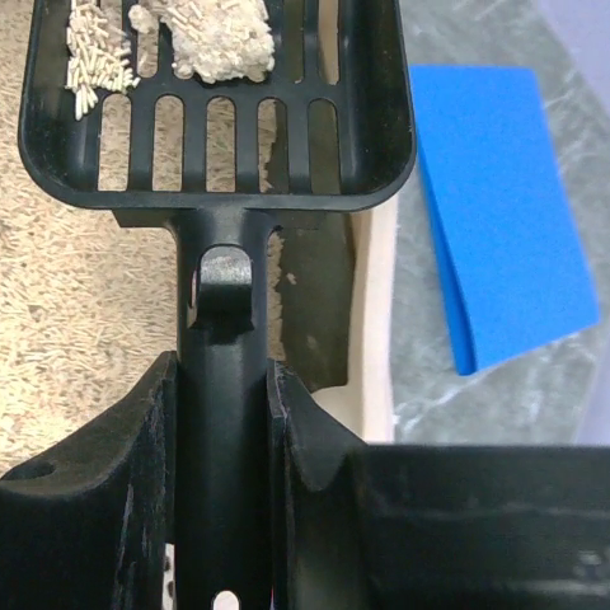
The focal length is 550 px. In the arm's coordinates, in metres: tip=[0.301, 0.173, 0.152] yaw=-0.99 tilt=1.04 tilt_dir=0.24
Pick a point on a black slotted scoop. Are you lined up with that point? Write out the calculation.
Black slotted scoop: pixel (221, 223)
Where the gripper would land if lowered vertically: (103, 359)
Gap right in the picture ~ -0.010 m (as if seen from straight overhead; perspective puts the point's pixel right of the landing spot)
Gap up in the picture ~ 0.036 m
Picture right, in the arm's axes = (cos(yaw), sin(yaw)) = (cos(-0.99), sin(-0.99)) = (0.549, -0.836)
Picture up, in the arm's axes = (-sin(yaw), cos(yaw)) = (0.836, 0.549)
Move = gap right * picture right + gap up * picture up = -0.010 * (0.549, -0.836) + 0.036 * (0.836, 0.549) = (0.025, 0.028) m
Target = tip + move = (0.301, 0.173) + (0.025, 0.028) = (0.326, 0.201) m
Length of the move = sqrt(0.025**2 + 0.028**2) = 0.038 m
Lined up (within 0.02 m)? 0.038 >= 0.02, so no
